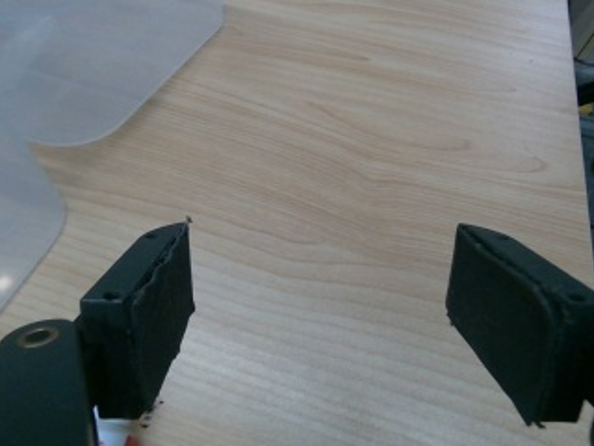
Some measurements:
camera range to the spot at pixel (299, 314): 6.9 in
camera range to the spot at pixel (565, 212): 8.4 in
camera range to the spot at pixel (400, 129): 9.6 in
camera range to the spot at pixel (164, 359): 3.2 in
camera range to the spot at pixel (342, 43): 11.4 in
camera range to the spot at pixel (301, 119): 9.6 in
